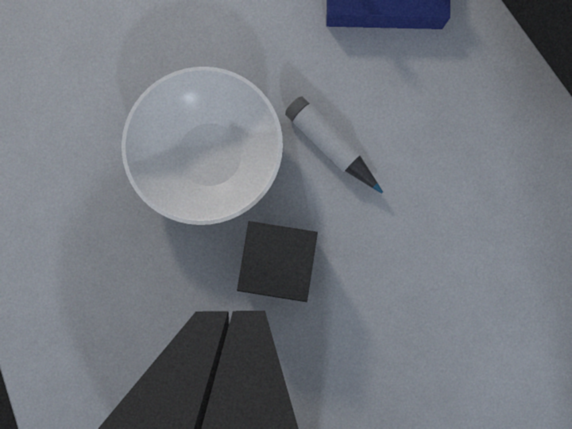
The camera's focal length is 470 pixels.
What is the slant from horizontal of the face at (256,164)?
~37 deg

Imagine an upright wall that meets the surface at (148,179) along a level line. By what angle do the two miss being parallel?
~40 deg

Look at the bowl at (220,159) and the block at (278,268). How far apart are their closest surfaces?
~7 millimetres

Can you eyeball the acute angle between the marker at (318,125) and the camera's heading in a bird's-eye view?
~47 deg

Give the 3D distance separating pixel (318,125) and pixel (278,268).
~102 millimetres

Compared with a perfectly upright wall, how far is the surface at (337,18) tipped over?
~1 deg

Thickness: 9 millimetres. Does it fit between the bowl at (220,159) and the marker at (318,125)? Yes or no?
yes

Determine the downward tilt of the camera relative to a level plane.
~85 deg

